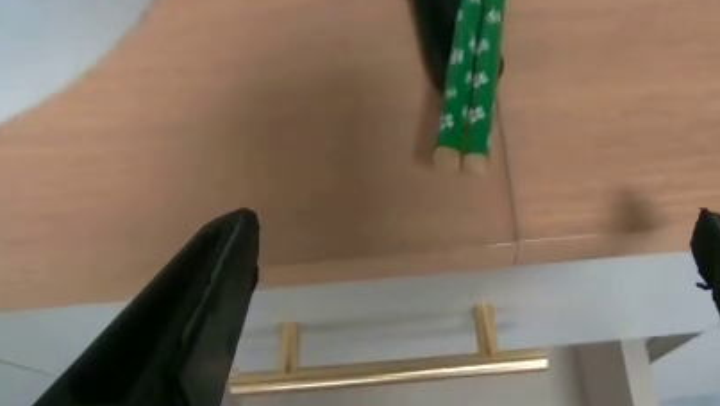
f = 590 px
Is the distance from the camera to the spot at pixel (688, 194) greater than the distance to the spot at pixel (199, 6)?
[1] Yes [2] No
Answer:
2
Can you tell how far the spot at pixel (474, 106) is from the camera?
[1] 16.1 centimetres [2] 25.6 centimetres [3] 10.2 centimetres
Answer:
1
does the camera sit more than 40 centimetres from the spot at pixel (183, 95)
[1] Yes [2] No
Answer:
2
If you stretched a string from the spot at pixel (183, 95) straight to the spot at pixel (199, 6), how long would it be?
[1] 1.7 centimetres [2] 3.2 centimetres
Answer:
2
